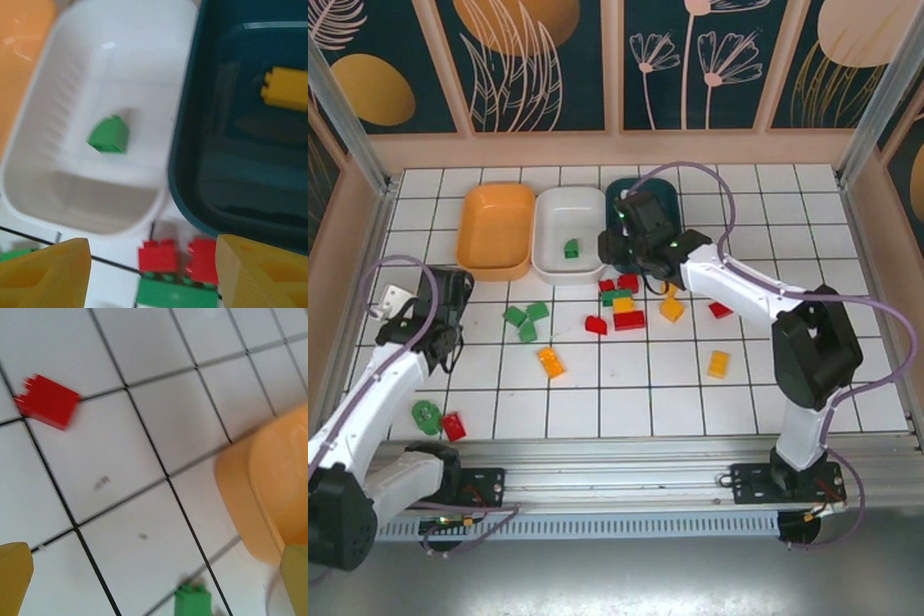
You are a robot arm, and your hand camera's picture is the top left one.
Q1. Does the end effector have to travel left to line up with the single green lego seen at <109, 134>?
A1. Yes

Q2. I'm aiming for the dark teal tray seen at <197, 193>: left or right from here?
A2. Right

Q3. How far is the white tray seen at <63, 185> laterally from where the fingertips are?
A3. Left 10 cm

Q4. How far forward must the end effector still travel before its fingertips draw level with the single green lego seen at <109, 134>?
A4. About 17 cm

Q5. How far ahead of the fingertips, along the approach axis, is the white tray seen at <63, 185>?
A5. About 17 cm

